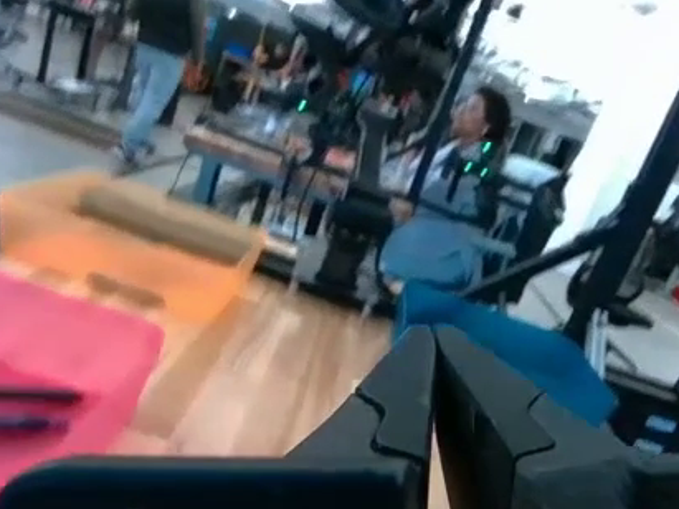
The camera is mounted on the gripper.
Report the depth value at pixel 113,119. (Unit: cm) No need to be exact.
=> 491
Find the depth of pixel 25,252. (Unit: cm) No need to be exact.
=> 59
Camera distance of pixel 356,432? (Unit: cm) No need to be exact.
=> 6
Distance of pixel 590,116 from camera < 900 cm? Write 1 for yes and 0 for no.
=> 1
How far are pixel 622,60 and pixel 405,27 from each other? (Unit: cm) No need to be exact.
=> 421
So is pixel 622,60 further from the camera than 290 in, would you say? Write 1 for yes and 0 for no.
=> 0
